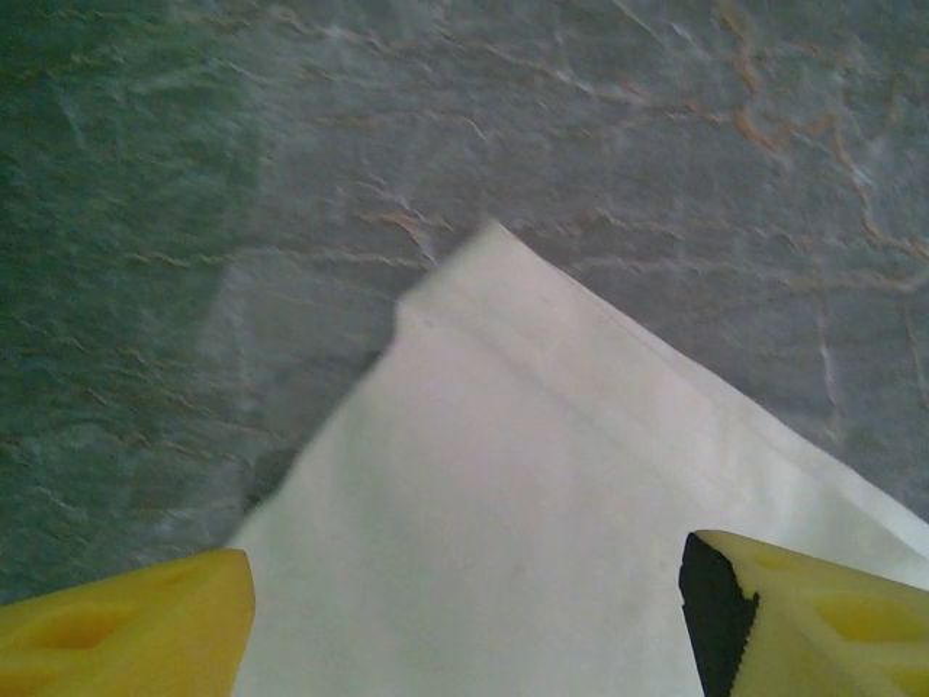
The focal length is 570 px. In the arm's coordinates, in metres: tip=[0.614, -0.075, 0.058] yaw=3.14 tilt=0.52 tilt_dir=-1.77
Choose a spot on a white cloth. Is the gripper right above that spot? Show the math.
White cloth: at (475, 533)
Where the gripper would land: (449, 512)
Offset right in the image: about 0.006 m
Offset up in the image: about -0.005 m
Image right, in the arm's axes = (cos(yaw), sin(yaw)) = (cos(3.14), sin(3.14)) = (-1.000, 0.002)
Image up, in the arm's axes = (-sin(yaw), cos(yaw)) = (-0.002, -1.000)
Move = offset right * image right + offset up * image up = 0.006 * (-1.000, 0.002) + (-0.005) * (-0.002, -1.000) = (-0.006, 0.005) m
New position = tip + move = (0.614, -0.075) + (-0.006, 0.005) = (0.608, -0.070) m
Length of the move = sqrt((-0.006)^2 + 0.005^2) = 0.008 m
Lined up (within 0.02 m)? 0.008 < 0.02, so yes
